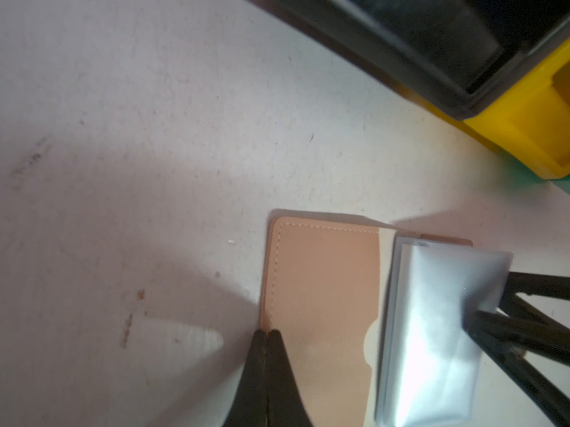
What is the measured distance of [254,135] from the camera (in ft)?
0.299

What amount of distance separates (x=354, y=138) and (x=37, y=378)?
5.50 inches

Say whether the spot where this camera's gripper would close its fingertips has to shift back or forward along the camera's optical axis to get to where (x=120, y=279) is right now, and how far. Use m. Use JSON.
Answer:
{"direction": "back", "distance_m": 0.022}

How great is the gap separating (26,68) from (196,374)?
4.07 inches

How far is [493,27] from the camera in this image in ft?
0.302

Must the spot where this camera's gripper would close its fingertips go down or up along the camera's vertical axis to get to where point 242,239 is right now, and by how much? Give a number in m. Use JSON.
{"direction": "up", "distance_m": 0.040}

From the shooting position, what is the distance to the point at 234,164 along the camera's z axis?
0.088 m

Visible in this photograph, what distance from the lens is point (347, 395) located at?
12.3 cm

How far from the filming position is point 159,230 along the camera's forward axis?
0.077m

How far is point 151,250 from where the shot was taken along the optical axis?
76 mm

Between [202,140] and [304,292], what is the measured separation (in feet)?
0.236

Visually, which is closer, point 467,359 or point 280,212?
point 280,212

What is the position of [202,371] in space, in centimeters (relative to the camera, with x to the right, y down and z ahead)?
(-3.1, 5.6, 8.8)

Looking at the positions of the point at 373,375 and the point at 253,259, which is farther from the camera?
the point at 373,375

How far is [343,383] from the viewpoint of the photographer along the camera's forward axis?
0.397ft

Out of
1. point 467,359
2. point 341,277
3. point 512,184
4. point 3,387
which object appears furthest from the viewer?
point 512,184

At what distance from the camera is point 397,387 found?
129mm

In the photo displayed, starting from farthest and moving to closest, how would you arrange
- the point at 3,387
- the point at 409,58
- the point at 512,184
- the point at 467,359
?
the point at 512,184, the point at 467,359, the point at 409,58, the point at 3,387

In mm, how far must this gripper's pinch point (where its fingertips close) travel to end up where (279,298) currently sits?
19

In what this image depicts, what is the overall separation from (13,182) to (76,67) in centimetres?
3.4

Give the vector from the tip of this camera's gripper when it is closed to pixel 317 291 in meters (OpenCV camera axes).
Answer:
(0.023, -0.017, 0.015)

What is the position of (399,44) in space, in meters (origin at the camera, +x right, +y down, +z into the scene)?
(0.039, -0.055, 0.086)

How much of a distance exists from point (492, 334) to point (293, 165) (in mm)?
121

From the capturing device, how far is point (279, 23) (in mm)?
93

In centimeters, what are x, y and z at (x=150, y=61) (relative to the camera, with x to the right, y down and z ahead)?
(-4.3, -4.5, 7.2)

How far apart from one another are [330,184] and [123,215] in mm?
83

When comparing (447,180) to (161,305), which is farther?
(447,180)
